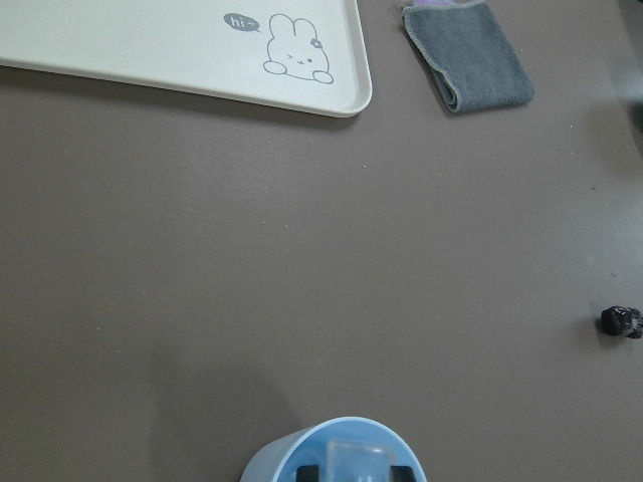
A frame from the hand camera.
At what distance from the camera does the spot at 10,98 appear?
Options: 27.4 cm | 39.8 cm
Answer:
27.4 cm
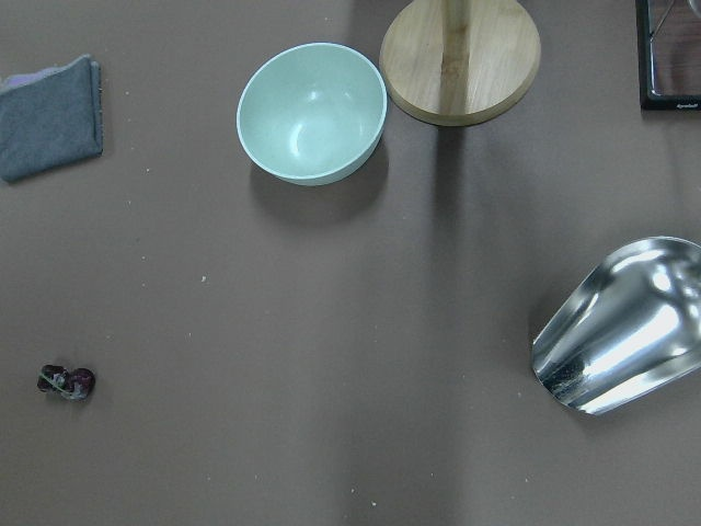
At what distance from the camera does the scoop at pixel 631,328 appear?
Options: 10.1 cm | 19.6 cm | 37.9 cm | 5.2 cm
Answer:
37.9 cm
